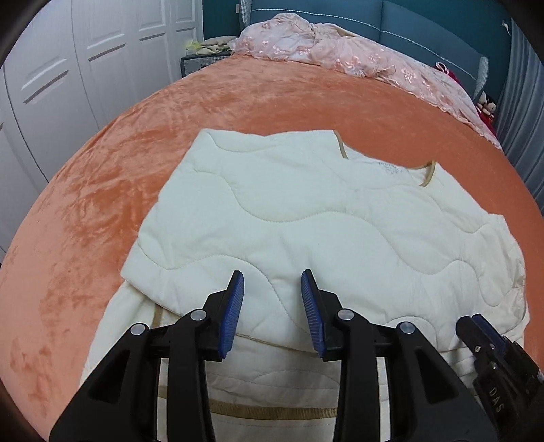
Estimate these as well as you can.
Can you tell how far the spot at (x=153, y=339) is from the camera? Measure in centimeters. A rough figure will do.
Estimated at 6 centimeters.

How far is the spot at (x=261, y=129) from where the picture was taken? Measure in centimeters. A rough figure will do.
About 33 centimeters from the camera.

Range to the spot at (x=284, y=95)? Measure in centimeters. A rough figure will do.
I'd estimate 45 centimeters.

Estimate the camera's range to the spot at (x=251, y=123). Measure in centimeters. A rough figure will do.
34 centimeters from the camera.

